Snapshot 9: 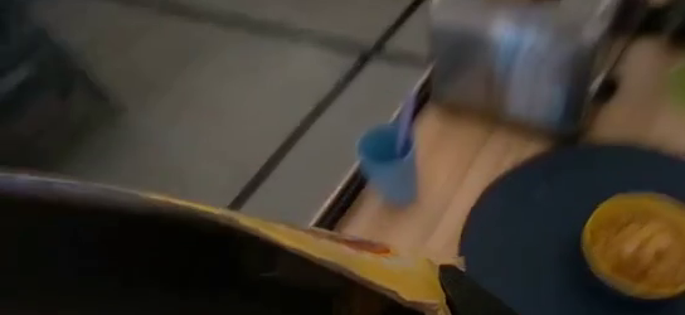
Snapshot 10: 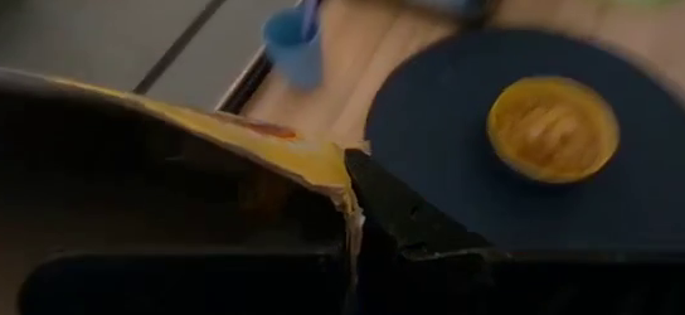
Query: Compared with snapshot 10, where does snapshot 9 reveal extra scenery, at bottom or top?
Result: Top
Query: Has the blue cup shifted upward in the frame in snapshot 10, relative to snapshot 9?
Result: Yes
